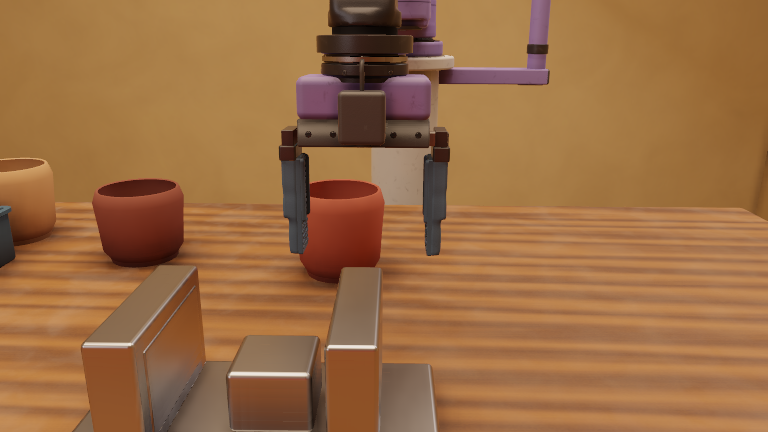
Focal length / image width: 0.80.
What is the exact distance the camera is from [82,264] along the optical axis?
67.4cm

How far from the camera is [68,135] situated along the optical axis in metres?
2.770

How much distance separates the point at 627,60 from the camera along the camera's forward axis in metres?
2.635

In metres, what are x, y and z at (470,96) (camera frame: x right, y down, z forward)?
(0.379, -0.523, 2.691)

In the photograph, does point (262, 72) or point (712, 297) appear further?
point (262, 72)

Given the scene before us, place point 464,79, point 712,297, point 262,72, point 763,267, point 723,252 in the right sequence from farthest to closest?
point 262,72 → point 464,79 → point 723,252 → point 763,267 → point 712,297

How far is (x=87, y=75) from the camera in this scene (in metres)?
2.690

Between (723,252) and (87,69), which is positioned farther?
(87,69)

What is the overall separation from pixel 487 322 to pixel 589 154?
2.391 metres

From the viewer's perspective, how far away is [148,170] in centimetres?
281.2

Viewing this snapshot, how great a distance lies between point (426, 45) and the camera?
989 millimetres

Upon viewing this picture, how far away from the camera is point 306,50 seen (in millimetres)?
2644

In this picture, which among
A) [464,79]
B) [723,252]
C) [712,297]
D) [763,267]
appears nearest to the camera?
[712,297]

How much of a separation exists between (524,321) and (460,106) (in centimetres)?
224.1

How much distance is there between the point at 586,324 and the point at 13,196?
636 millimetres

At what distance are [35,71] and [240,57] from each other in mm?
906

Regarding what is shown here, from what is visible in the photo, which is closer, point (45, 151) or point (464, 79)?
point (464, 79)

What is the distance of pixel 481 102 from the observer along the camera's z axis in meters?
2.698

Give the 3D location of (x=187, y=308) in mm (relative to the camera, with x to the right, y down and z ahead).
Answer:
(-125, 59, 391)

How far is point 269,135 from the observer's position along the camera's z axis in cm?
275.5

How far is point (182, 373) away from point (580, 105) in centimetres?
258.0

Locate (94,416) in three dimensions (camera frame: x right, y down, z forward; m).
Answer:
(-0.152, 0.106, 0.324)

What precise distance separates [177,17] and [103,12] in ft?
1.032
